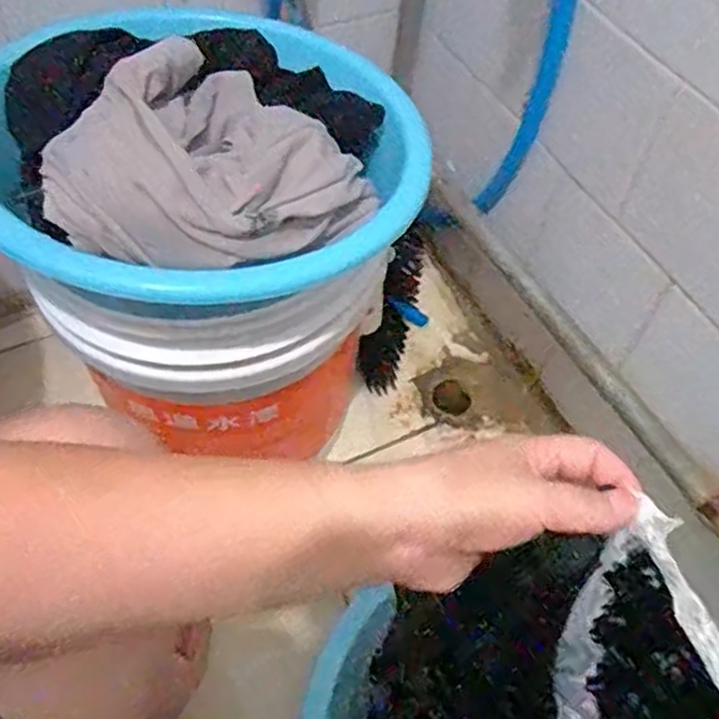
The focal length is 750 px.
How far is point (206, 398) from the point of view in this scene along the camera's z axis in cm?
58.3

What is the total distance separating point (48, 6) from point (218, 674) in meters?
0.677

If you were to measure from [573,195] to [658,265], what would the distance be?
0.339 feet

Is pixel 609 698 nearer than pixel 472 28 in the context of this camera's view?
Yes

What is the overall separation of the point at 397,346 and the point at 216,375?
421 mm

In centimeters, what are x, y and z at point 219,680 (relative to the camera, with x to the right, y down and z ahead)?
(-13.9, 31.3, 76.9)

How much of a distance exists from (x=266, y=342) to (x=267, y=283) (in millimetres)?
84

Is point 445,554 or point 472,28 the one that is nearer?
point 445,554

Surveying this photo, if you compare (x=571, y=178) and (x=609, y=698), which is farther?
(x=571, y=178)

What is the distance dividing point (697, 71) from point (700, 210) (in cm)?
10.9

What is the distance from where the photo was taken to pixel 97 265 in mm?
428

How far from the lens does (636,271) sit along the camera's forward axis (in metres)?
0.666

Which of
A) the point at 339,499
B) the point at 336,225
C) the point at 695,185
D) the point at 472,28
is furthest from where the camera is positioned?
the point at 472,28

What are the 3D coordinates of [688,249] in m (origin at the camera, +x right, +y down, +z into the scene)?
(0.265, -0.091, 0.609)

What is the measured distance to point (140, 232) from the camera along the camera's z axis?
1.410 ft

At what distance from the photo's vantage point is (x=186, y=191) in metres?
0.426

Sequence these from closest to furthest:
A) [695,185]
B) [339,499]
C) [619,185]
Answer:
1. [339,499]
2. [695,185]
3. [619,185]

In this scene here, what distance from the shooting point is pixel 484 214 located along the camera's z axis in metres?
0.820

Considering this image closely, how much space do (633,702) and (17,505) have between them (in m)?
0.353

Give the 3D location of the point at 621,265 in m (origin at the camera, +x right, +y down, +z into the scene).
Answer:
(0.234, -0.087, 0.676)

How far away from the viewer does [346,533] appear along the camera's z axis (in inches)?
12.95

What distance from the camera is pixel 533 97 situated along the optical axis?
689mm

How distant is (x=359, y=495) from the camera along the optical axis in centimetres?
33.0
